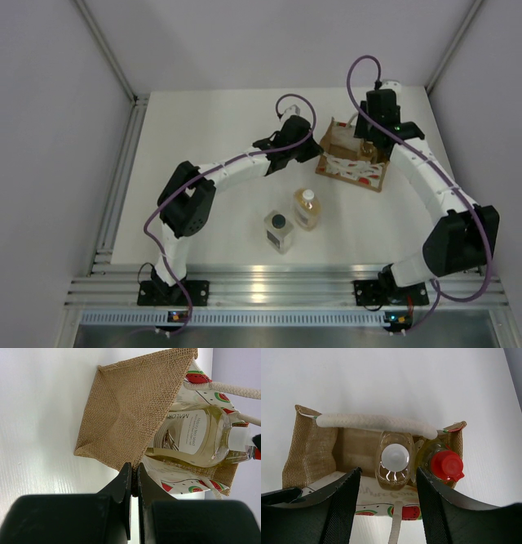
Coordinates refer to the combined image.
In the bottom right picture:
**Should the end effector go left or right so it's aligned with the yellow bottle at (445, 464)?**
Right.

